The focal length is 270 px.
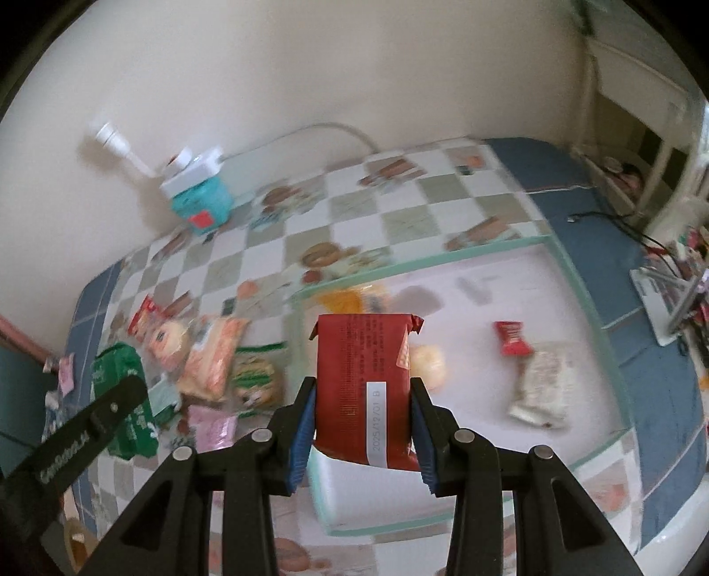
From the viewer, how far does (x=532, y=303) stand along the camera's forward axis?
246mm

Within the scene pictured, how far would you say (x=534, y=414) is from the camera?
0.184m

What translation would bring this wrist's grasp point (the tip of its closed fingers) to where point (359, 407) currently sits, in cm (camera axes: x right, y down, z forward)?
(-0.1, 0.2, -2.4)

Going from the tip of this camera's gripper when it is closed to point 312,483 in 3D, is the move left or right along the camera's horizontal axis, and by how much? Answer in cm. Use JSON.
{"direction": "left", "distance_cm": 3.9}

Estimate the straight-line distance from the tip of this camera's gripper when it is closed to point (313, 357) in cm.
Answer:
14.6

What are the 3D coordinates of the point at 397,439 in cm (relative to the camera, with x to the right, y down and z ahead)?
(1.5, 5.0, 9.9)

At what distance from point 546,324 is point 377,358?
220 millimetres

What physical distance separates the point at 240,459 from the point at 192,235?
0.493 meters

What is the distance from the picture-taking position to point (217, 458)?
67mm

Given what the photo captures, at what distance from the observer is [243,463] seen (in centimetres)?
6.2

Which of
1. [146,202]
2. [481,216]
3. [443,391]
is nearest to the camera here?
[443,391]

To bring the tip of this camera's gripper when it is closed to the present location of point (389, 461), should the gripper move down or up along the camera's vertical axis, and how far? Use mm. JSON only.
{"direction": "down", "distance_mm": 24}

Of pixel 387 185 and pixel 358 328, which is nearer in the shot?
pixel 358 328

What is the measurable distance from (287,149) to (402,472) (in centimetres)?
47.7

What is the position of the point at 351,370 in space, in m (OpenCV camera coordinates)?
(-0.003, 0.024, 0.111)

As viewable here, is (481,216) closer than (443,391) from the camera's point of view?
No

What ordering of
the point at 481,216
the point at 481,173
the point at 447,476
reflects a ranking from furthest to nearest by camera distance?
1. the point at 481,173
2. the point at 481,216
3. the point at 447,476

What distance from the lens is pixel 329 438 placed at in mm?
103

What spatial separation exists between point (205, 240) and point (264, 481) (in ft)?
1.484

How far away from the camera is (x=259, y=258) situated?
35.0 centimetres

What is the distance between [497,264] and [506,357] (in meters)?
0.108

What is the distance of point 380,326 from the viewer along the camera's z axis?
11.6 cm

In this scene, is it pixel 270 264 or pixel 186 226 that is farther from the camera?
pixel 186 226

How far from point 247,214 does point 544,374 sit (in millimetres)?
464

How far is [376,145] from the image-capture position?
41.1 cm

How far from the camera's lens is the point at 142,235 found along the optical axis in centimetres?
45.0

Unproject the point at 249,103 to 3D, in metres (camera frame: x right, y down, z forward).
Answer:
(-0.167, -0.318, 0.299)
